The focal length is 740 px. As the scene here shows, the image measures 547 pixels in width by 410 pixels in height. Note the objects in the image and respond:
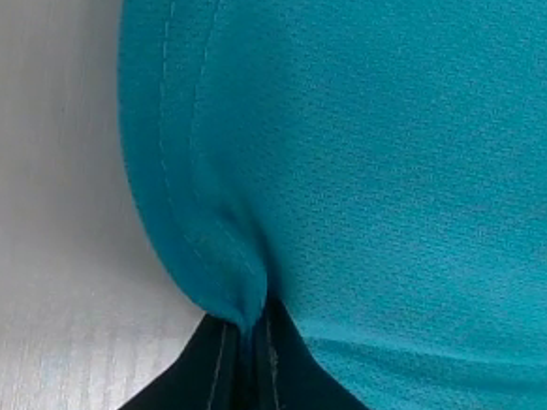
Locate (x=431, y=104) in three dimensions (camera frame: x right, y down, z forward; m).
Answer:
(0.028, -0.018, 0.134)

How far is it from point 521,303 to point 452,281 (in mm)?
17

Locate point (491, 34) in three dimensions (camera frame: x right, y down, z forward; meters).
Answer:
(0.038, -0.030, 0.132)

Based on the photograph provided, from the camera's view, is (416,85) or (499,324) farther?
(499,324)

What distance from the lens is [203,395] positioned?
93mm

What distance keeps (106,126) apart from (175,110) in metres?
0.01

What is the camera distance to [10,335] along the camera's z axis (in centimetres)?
14.0

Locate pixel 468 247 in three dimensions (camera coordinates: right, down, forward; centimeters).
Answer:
(3.8, 0.8, 14.6)

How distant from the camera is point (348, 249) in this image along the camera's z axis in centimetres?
14.1

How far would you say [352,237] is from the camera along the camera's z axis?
0.14m

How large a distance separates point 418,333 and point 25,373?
0.261 ft

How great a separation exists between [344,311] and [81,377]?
2.14 inches

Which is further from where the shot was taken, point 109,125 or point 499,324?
point 499,324

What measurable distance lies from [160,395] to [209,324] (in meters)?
0.03

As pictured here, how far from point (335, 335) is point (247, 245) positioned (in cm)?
2.7

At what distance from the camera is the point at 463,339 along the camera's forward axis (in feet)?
0.50

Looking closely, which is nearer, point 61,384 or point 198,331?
point 198,331

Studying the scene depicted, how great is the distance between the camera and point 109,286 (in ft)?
0.46

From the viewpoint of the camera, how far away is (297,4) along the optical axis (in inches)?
4.91

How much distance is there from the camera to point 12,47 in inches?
4.75

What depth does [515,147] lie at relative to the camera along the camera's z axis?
140 mm
